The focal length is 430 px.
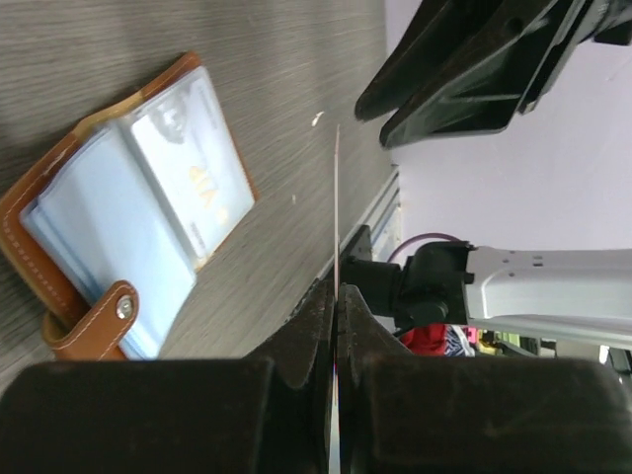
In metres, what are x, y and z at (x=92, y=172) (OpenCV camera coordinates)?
(-0.089, -0.026, 0.175)

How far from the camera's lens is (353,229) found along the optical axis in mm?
538

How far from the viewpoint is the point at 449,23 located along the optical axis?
21.5 centimetres

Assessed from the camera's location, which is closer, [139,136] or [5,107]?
[5,107]

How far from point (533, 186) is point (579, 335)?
249mm

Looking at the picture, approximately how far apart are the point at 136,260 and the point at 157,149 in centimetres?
5.4

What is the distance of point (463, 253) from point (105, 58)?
14.29 inches

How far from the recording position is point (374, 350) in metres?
0.085

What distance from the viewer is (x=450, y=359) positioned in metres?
0.034

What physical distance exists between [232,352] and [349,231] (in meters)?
0.254

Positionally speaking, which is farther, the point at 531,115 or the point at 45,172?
the point at 531,115

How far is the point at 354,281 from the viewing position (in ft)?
1.556

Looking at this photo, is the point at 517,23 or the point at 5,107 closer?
the point at 5,107

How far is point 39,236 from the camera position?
147 mm

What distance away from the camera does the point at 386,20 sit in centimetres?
60.4

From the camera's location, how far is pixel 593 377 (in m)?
0.032

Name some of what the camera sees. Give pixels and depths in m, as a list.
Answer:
- card (336, 207): 0.435 m

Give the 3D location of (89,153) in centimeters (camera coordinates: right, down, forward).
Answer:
(-9.0, -3.3, 17.4)
